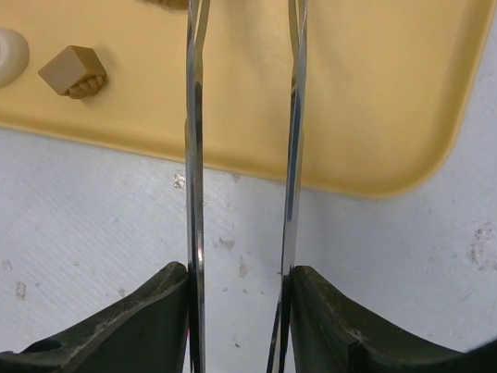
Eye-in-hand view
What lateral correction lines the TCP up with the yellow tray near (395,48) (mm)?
69 mm to the right or so.
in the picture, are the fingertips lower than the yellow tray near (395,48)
Yes.
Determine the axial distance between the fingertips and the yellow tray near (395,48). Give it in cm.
I'd say 9.1 cm.
